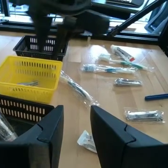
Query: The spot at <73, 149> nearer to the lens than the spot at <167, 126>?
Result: yes
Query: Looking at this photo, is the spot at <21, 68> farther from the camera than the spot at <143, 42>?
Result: no
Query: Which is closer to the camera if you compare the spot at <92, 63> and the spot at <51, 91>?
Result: the spot at <51, 91>
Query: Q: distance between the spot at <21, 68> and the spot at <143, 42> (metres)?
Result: 0.522 m
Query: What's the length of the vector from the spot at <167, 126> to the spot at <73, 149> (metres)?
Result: 0.219 m
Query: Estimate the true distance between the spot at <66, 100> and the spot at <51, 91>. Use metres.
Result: 0.067 m
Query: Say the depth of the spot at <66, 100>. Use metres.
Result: 0.371 m
